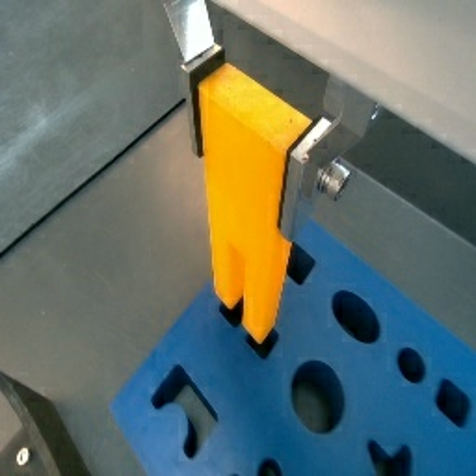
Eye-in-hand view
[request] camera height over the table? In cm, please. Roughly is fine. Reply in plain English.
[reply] The camera is 29 cm above the table.
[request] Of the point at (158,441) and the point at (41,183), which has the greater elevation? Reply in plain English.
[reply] Of the point at (158,441) and the point at (41,183), the point at (158,441) is higher.
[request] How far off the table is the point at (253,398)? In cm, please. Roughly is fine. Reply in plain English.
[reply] Measured up from the table, the point at (253,398) is at 5 cm.
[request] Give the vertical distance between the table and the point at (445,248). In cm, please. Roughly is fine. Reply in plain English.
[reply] The point at (445,248) is 0 cm above the table.
